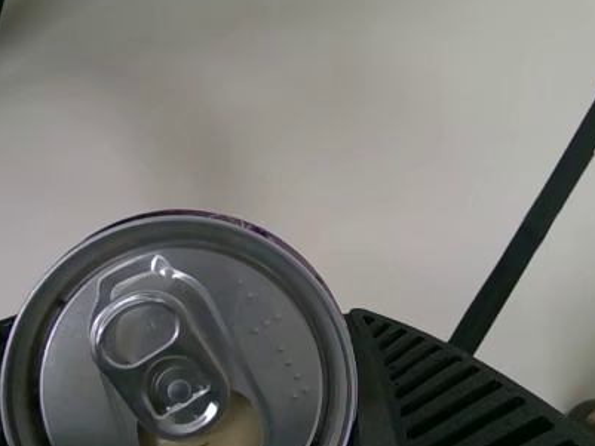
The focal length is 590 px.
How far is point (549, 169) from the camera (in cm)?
39.2
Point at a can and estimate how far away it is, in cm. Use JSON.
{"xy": [180, 368], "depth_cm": 8.6}
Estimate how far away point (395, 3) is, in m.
0.39
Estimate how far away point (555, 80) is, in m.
0.40
